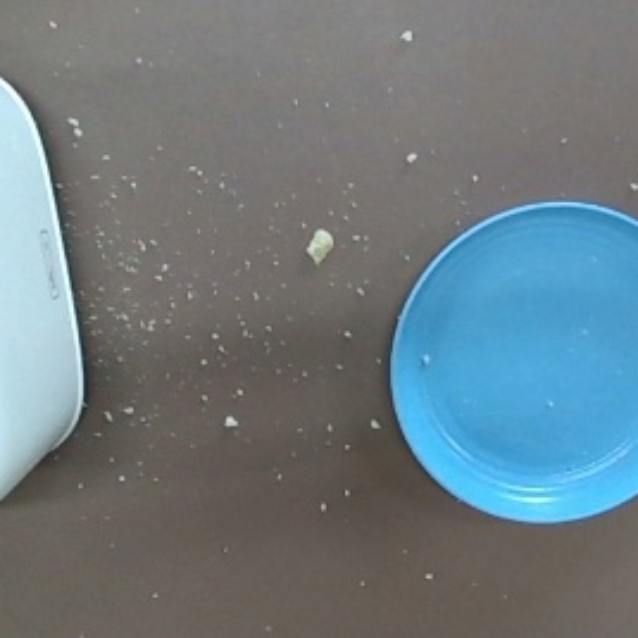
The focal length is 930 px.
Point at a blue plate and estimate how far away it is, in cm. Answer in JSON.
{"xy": [555, 343], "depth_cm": 57.0}
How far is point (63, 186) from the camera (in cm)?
53.5
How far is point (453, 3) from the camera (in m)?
0.53
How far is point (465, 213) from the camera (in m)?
0.56
